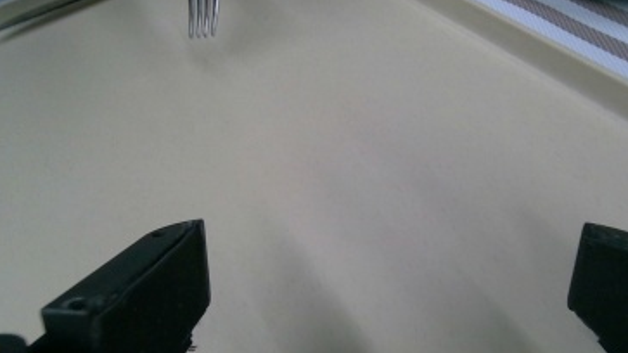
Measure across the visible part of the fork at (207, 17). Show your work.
True size: about 1.6 cm
Endpoints: (189, 17), (217, 17)
Size in the image = 217 - 189 = 28 px
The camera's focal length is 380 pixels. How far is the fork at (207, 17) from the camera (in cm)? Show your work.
Distance = focal length * true size / size in the image = 380 * 1.6 / 28 = 21.7 cm
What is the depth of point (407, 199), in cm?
14.5
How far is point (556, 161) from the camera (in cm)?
14.5
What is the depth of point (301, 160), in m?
0.16
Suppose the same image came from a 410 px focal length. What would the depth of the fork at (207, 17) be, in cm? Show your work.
Distance = focal length * true size / size in the image = 410 * 1.6 / 28 = 23.4 cm
